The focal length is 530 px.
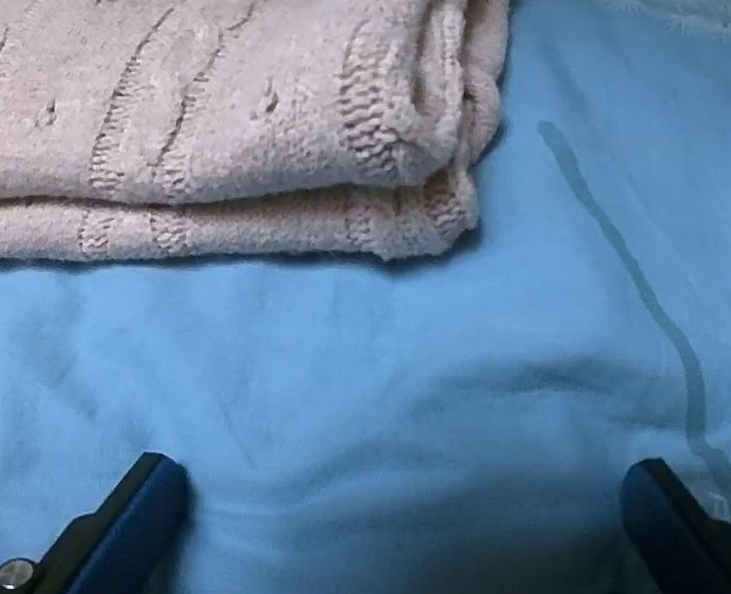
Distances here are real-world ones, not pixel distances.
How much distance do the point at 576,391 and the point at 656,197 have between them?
0.232 feet

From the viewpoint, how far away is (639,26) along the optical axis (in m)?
0.202

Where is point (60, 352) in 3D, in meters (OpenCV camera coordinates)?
(-0.080, 0.014, 0.122)

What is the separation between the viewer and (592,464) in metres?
0.098

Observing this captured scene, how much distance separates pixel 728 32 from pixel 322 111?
246mm

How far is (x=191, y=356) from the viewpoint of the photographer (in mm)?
119

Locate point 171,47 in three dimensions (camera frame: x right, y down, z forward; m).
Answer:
(-0.054, -0.069, 0.129)

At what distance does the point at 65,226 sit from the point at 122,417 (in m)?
0.057

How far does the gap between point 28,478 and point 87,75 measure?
0.350 feet

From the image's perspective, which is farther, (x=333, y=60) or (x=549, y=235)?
(x=549, y=235)

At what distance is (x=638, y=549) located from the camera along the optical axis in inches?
3.28

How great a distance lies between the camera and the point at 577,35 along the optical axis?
0.638 ft

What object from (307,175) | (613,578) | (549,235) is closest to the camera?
(613,578)

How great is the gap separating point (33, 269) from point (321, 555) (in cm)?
11.7

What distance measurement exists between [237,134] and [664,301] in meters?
0.108

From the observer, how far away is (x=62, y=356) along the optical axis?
0.397ft

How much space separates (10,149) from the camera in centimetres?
12.1

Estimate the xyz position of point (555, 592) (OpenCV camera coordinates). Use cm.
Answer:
(3.5, 5.6, 8.5)

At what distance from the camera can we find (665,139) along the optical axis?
153 millimetres

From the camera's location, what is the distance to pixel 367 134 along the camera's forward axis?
10.0cm

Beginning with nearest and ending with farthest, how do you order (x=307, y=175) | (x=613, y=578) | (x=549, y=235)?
1. (x=613, y=578)
2. (x=307, y=175)
3. (x=549, y=235)

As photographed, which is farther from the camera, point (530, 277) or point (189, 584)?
point (530, 277)

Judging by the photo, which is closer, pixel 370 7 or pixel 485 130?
pixel 370 7
